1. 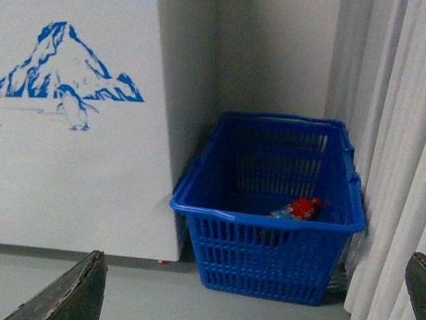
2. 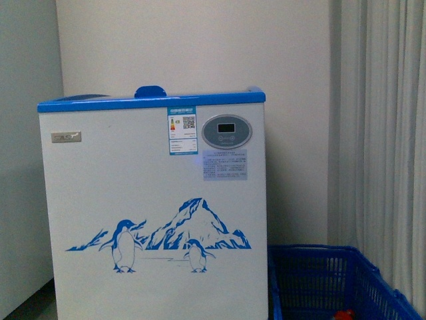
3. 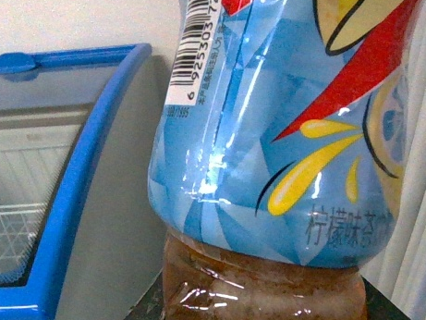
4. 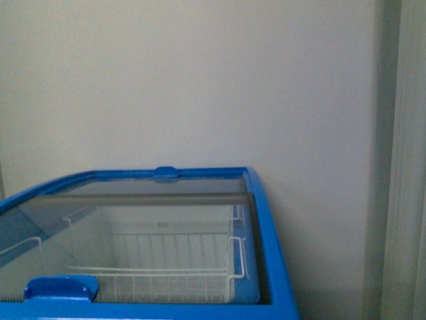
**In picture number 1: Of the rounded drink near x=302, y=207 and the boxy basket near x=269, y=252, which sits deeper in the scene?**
The rounded drink

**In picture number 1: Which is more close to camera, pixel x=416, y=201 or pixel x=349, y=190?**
Pixel x=416, y=201

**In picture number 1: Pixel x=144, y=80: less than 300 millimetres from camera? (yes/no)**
No

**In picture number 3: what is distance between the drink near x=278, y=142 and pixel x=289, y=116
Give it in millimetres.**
Around 5 millimetres

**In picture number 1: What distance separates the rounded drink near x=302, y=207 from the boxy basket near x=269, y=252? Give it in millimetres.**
Around 227 millimetres

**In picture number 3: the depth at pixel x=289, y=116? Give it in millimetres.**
Around 63 millimetres

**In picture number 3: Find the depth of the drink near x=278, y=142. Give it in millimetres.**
Around 63 millimetres

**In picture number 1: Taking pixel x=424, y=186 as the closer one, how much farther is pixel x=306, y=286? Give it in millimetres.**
Around 315 millimetres

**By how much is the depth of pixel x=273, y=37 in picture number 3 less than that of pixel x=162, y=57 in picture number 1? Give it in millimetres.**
557 millimetres

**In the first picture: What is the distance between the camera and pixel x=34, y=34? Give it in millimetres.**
Around 625 millimetres

